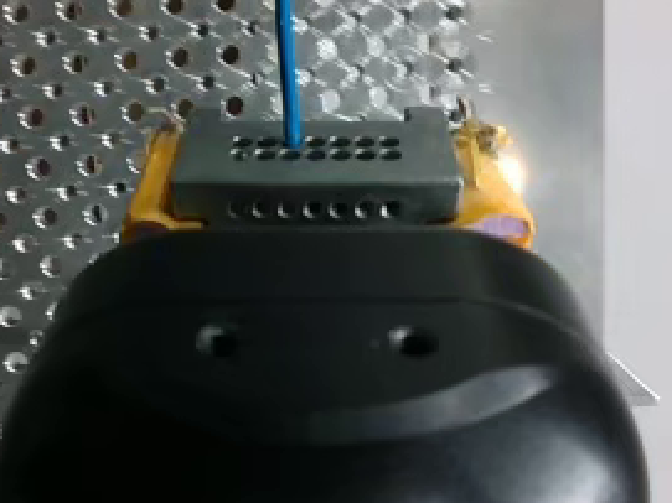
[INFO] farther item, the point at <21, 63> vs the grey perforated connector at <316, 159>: The point at <21, 63>
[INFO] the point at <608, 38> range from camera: 31.6 cm
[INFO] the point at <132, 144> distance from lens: 29.6 cm
